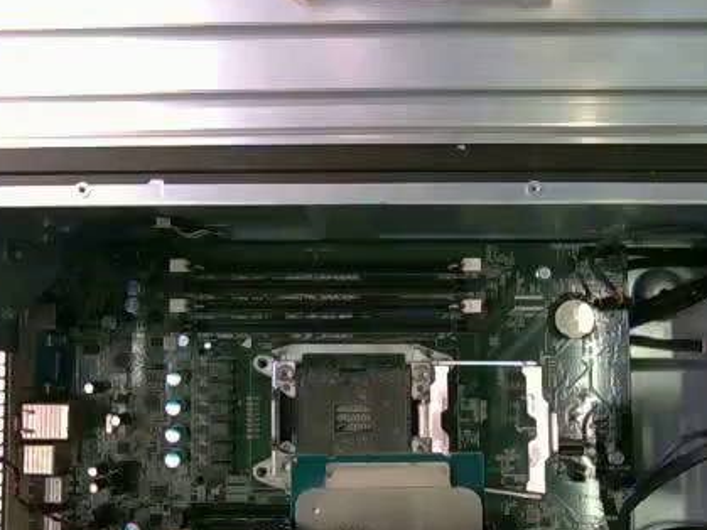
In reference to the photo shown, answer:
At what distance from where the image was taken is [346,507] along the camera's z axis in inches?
5.88

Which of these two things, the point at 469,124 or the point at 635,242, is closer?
the point at 635,242

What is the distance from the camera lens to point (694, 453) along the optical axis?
283 millimetres

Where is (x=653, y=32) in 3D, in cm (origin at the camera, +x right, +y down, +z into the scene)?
(16.8, -13.0, 37.7)

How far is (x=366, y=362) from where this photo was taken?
344 millimetres

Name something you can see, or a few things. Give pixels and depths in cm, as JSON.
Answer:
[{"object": "opened cpu cover", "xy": [534, 424], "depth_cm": 33.9}]

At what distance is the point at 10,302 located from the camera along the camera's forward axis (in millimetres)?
283

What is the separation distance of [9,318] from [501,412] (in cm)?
23.8

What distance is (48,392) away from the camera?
33.7 centimetres

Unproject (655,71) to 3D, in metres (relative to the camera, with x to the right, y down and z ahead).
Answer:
(0.168, -0.108, 0.375)

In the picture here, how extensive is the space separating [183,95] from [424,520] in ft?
0.98

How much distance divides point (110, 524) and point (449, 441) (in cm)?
17.9

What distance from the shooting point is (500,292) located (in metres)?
0.35

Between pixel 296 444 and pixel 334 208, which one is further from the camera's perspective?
pixel 296 444

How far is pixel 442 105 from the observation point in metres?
0.38

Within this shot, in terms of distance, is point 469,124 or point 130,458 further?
point 469,124

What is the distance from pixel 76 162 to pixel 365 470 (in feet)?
0.42

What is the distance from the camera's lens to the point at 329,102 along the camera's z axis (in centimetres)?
37.9
